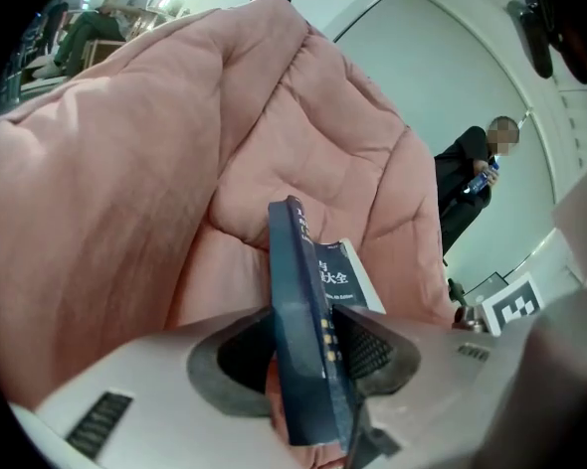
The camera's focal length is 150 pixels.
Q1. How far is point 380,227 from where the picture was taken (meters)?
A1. 0.336 m

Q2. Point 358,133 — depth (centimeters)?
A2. 28.7 cm

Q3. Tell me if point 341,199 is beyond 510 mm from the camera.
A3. no

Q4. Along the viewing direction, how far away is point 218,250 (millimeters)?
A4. 197 mm

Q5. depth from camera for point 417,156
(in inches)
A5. 12.5 in

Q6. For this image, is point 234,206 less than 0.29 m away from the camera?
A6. yes

